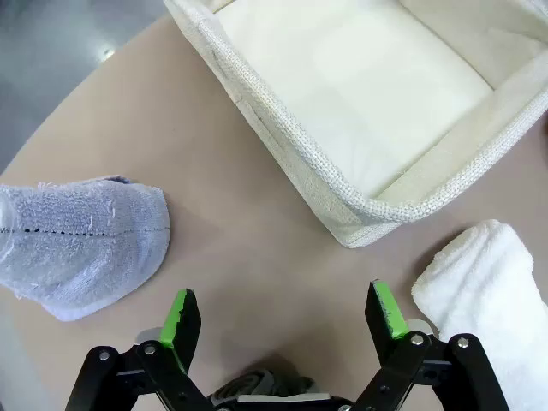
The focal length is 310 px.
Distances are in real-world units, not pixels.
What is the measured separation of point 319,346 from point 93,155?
28.4cm

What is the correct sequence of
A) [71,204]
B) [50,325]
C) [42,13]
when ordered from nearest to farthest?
[71,204] → [50,325] → [42,13]

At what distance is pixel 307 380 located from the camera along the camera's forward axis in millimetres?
224

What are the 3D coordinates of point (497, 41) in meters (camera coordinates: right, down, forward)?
(0.187, -0.139, 0.181)

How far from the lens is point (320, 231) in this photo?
0.794 feet

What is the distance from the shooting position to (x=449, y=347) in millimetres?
86

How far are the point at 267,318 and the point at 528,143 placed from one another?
295 millimetres

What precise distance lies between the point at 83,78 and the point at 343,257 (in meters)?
1.791

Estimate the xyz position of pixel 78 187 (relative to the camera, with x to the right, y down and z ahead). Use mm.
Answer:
(-102, -11, 140)

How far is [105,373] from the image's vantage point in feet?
0.254

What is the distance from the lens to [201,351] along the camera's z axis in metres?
0.244

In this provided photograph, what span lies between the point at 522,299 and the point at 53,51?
237.9 cm

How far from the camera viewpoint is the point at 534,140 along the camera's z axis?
221mm

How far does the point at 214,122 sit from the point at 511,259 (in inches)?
10.09

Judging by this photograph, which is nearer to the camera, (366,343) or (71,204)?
(71,204)

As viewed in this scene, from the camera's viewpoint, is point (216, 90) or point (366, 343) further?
point (216, 90)

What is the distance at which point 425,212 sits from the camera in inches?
3.95

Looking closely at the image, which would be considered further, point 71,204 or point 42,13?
point 42,13

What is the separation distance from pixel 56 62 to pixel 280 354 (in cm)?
213.5

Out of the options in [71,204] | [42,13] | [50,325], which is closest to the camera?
[71,204]

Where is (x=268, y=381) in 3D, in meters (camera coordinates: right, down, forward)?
(-0.004, 0.137, 0.220)

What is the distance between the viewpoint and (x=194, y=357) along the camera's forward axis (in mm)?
244

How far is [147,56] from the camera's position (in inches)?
11.29
